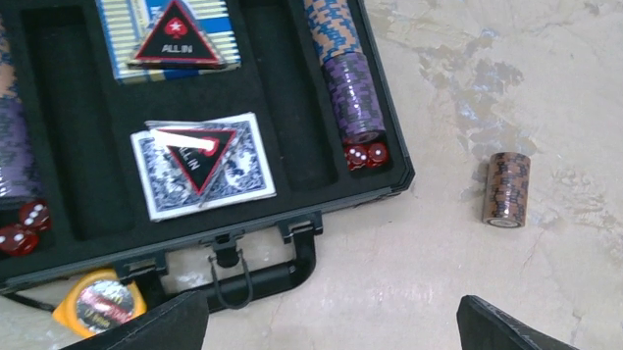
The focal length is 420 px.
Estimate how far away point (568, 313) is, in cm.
45.2
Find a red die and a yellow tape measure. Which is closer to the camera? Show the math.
Red die: pixel (16, 239), depth ≈ 28.6 cm
Yellow tape measure: pixel (103, 303), depth ≈ 31.8 cm
Depths: 28.6 < 31.8
Closer to the camera: red die
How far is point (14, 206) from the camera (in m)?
0.287
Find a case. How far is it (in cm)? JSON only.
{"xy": [85, 112], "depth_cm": 31.6}
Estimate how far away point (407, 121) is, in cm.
43.0
